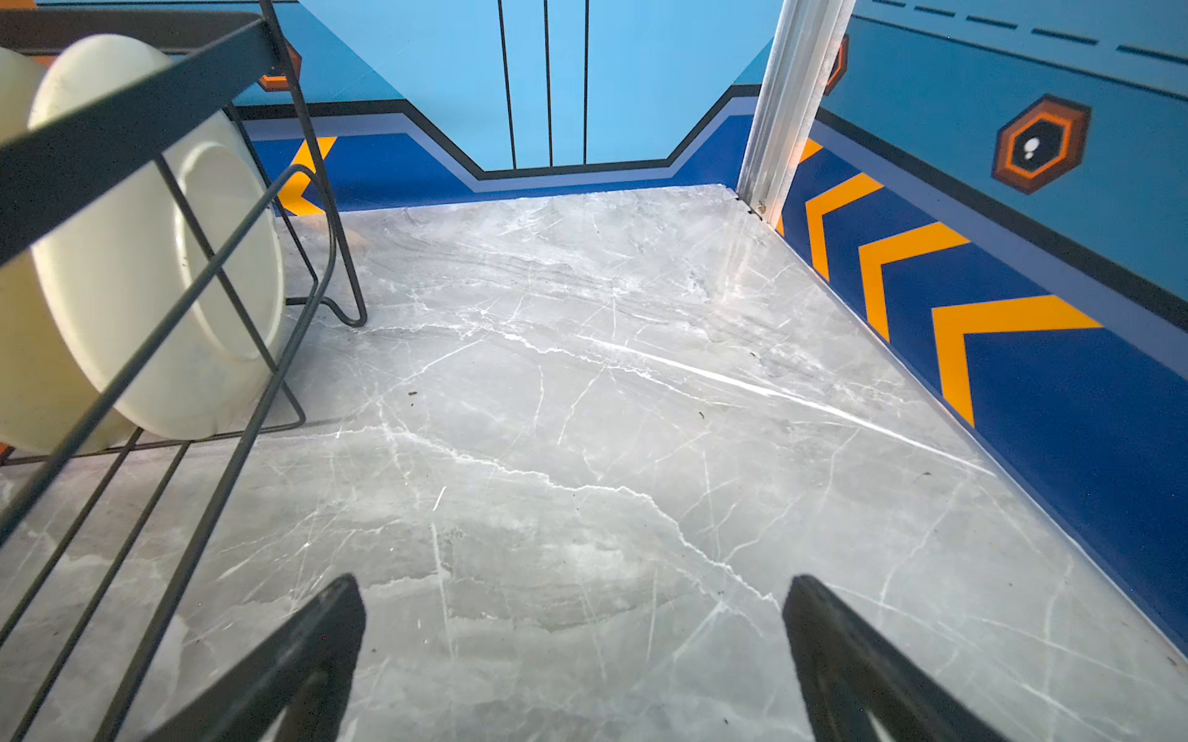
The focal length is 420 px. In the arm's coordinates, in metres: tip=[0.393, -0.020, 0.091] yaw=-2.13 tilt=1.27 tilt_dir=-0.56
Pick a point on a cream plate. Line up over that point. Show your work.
Cream plate: at (117, 261)
Going straight down, the gripper lands at: (574, 680)
Offset right in the picture ≈ -0.147 m
Offset up in the picture ≈ 0.084 m
Picture right, in the arm's axes = (cos(yaw), sin(yaw)) = (cos(-2.13), sin(-2.13)) = (-0.531, -0.848)
Picture up, in the arm's axes = (-sin(yaw), cos(yaw)) = (0.848, -0.531)
Move = offset right × picture right + offset up × picture up = -0.147 × (-0.531, -0.848) + 0.084 × (0.848, -0.531) = (0.149, 0.080) m
New position = tip + move = (0.393, -0.020) + (0.149, 0.080) = (0.542, 0.060) m
Distance to move = √(0.149² + 0.080²) = 0.169 m
Already lined up (within 0.02 m)? 0.169 ≥ 0.02, so no
